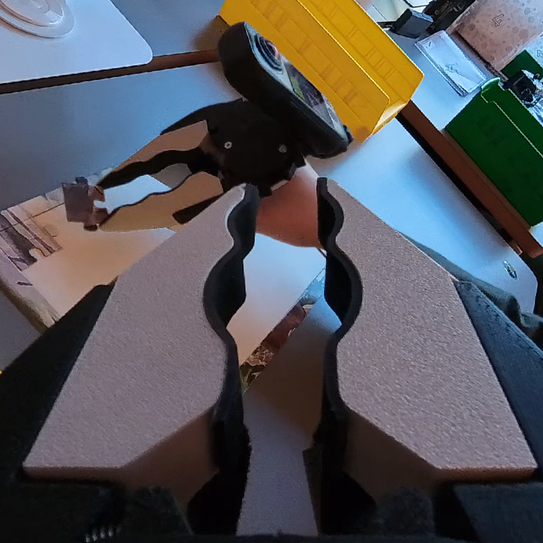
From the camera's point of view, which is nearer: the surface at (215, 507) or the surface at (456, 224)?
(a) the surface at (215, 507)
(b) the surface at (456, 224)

a

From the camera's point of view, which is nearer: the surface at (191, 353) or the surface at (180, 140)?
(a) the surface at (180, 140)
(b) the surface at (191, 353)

b

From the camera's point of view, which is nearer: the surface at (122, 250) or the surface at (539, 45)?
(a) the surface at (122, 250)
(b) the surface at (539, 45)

a

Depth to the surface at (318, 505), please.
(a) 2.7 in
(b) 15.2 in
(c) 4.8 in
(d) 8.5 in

b

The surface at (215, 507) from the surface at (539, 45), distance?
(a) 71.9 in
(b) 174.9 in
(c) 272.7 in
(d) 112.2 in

a

